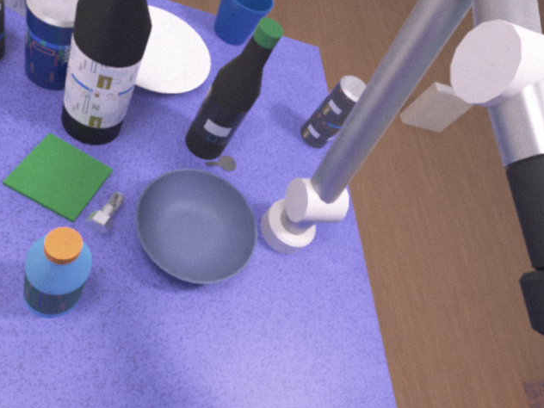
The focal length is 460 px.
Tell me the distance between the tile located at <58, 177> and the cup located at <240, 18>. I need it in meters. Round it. About 0.40 metres
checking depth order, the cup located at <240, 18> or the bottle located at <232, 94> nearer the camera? The bottle
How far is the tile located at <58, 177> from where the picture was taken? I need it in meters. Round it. About 0.56 metres
